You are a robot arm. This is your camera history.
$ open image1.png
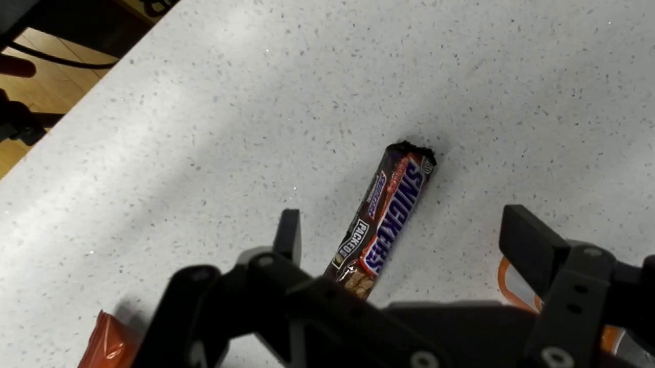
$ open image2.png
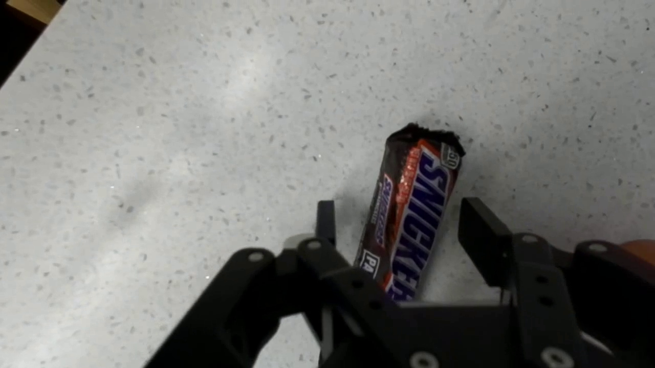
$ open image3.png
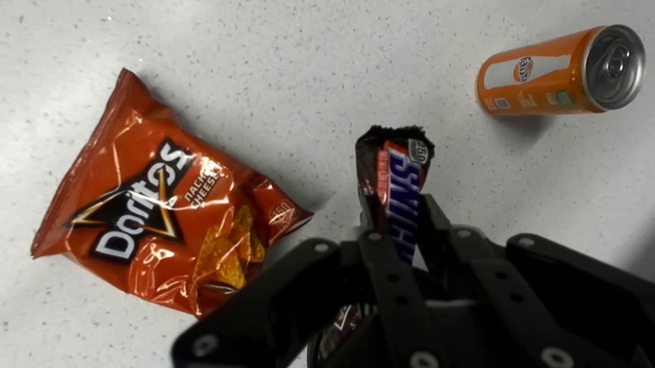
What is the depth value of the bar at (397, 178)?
About 6.4in.
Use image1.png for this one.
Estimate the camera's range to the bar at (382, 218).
The camera is 9.2in from the bar at (382, 218).
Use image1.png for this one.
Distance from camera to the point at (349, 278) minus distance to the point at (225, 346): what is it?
by 5.0in
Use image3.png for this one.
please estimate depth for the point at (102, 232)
It's roughly 9.0in from the lens.
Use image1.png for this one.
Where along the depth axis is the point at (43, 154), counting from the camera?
9.2in, roughly.
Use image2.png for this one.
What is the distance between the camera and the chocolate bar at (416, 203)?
Estimated at 6.1in.
